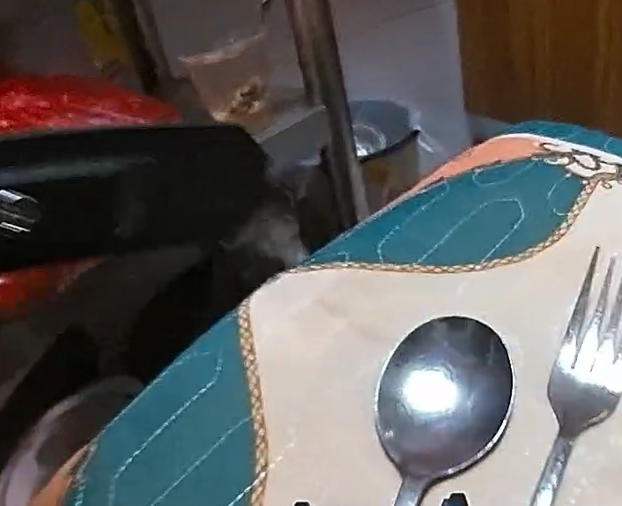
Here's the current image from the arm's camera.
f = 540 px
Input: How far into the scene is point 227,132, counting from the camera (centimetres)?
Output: About 8 centimetres from the camera.
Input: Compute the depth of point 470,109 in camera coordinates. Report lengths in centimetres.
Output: 126 centimetres.
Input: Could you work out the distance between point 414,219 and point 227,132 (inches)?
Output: roughly 6 inches
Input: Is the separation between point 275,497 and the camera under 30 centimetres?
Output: Yep.
